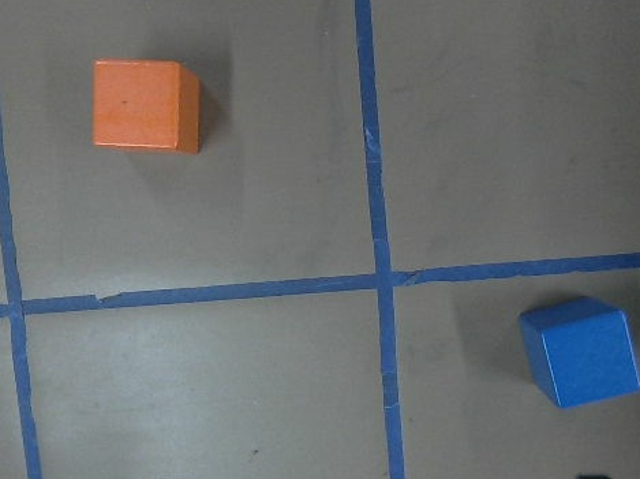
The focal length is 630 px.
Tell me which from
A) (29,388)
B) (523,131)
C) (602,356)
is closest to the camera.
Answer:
(602,356)

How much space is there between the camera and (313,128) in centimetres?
40.9

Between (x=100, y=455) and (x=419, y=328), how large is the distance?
0.233 meters

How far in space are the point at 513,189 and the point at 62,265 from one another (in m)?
0.299

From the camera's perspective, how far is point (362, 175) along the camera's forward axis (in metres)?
0.409

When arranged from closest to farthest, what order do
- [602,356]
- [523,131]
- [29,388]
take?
[602,356]
[523,131]
[29,388]

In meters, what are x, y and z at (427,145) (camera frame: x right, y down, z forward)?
(0.069, -0.060, 0.406)

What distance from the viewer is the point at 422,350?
1.358 ft

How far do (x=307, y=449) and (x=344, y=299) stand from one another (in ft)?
0.345

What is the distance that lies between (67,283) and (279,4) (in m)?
0.227

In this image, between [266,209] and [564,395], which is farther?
[266,209]

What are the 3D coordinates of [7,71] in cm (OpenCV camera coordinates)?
(-20.2, -10.8, 41.7)

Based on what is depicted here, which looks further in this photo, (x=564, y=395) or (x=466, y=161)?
(x=466, y=161)

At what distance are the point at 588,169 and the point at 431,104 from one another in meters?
0.108

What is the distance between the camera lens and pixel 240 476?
1.395 feet

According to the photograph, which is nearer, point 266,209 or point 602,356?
point 602,356

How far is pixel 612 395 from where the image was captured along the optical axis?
1.175 feet

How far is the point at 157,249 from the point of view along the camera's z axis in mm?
419

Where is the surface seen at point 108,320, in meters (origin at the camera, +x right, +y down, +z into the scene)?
(-0.141, 0.054, 0.423)

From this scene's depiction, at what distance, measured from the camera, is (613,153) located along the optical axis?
40.0cm

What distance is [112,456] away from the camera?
16.89 inches

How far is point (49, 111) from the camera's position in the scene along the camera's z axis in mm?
417

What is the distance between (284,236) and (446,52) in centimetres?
15.5
